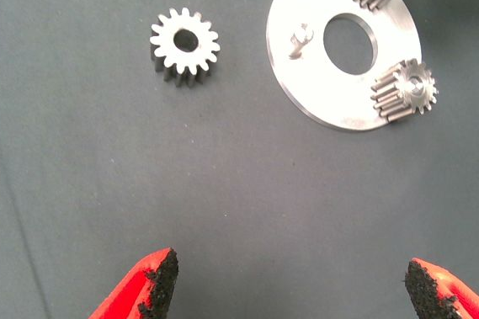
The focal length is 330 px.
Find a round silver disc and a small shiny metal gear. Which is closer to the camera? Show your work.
Round silver disc: pixel (334, 96), depth ~ 24.8 cm
Small shiny metal gear: pixel (194, 51), depth ~ 20.2 cm
Depths: 20.2 < 24.8
Closer: small shiny metal gear
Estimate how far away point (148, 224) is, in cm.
20.6
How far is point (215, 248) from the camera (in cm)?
21.8
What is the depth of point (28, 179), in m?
0.187
